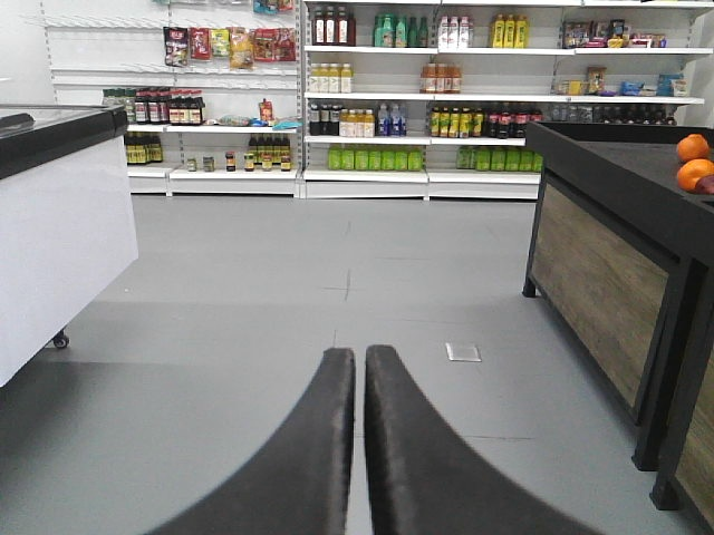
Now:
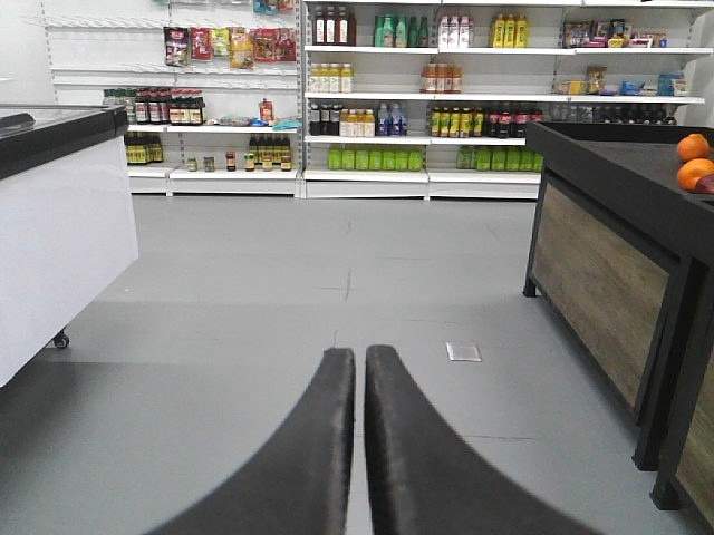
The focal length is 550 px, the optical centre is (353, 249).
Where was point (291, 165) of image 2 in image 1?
[291, 165]
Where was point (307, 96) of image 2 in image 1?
[307, 96]
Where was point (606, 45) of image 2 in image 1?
[605, 45]
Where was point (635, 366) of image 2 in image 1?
[634, 366]
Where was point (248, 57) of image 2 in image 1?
[247, 57]
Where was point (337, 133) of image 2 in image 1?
[337, 133]
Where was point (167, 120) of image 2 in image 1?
[167, 120]
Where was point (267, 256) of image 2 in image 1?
[266, 256]
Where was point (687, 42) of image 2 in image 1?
[687, 43]
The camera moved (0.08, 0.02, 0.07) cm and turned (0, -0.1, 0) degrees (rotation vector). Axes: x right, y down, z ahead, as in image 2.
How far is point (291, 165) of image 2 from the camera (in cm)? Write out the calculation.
Match in image 1: (291, 165)
Lens distortion: small
Without the rotation = (291, 165) rotated by (0, 0.1, 0) degrees = (292, 165)
Shift in x = 292 − 291 = 1 px, too small to triangulate
Depth ≈ 400.7 cm
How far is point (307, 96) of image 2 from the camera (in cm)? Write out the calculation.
Match in image 1: (307, 96)
Lens distortion: small
Without the rotation = (307, 96) rotated by (0, 0.1, 0) degrees = (308, 96)
Shift in x = 308 − 307 = 1 px, too small to triangulate
Depth ≈ 379.1 cm
